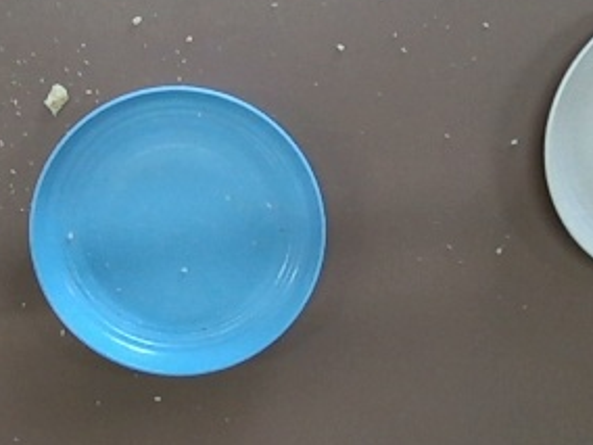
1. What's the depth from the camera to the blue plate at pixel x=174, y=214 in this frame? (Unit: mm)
about 556 mm
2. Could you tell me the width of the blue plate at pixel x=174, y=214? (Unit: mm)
about 197 mm
